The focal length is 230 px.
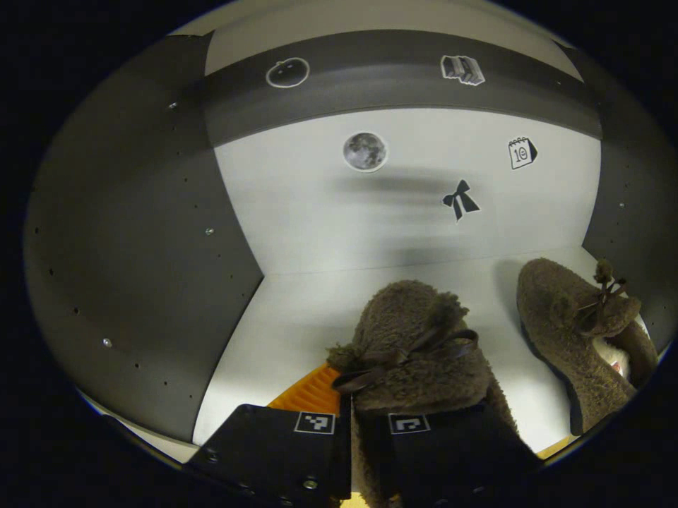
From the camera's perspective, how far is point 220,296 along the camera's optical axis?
0.714ft

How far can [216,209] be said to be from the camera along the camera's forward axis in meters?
0.221

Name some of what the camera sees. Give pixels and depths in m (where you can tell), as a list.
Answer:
- white shelf (284, 310): 0.252 m
- shoe cabinet (128, 233)

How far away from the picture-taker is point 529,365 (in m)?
0.118

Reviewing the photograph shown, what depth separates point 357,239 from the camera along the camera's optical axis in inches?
10.46

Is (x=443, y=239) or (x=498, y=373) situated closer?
(x=498, y=373)

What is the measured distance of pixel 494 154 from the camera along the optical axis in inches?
7.03

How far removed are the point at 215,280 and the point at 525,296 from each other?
0.990 ft

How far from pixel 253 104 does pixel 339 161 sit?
0.124 m

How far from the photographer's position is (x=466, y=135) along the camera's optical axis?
17.3 cm

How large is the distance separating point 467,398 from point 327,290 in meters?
0.219

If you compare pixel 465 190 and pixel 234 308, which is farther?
pixel 234 308

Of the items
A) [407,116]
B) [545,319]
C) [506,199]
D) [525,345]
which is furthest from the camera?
[506,199]

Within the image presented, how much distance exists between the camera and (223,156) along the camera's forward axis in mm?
212

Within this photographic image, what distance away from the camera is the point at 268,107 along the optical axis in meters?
0.178

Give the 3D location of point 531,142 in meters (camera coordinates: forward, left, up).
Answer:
(0.154, -0.212, 0.150)

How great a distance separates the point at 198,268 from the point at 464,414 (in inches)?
9.24

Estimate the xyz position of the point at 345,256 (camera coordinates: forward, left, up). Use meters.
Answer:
(0.282, -0.007, -0.004)
